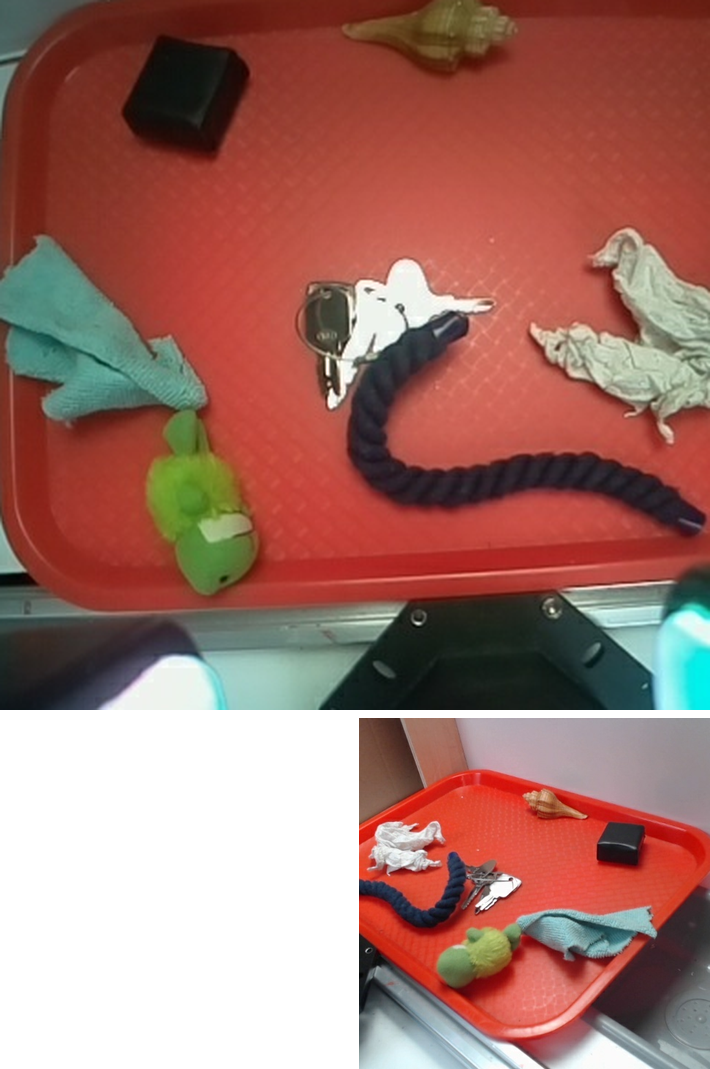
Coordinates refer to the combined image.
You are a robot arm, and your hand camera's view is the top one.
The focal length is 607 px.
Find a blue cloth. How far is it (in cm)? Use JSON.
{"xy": [84, 345], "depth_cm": 25.4}
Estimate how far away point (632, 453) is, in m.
0.276
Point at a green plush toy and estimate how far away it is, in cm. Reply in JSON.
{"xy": [200, 507], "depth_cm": 25.1}
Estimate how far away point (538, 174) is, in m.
0.282
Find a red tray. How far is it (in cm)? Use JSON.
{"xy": [440, 176], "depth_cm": 28.1}
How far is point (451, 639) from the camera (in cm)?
25.8
